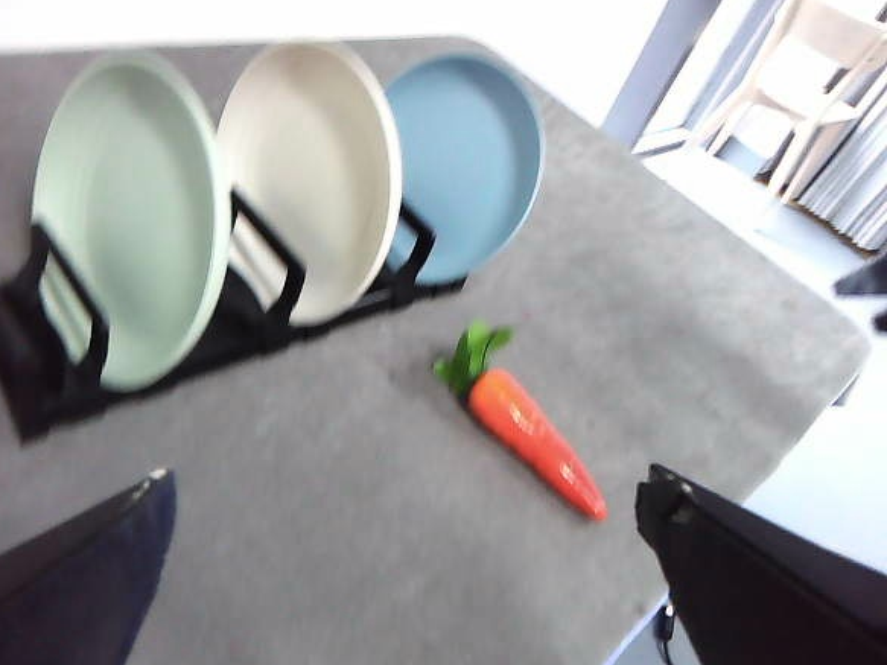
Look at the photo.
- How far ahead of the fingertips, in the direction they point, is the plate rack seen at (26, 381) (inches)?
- About 10.0 in.
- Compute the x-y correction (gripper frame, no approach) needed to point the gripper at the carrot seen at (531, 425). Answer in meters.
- 0.094 m to the right, 0.171 m down.
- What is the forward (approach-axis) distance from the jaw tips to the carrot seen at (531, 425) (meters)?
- About 0.369 m.
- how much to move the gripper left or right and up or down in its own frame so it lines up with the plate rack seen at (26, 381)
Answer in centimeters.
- 22.2 cm to the left, 8.5 cm down.
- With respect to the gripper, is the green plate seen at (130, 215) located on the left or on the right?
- Left.
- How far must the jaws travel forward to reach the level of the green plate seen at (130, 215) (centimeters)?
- About 35.1 cm.
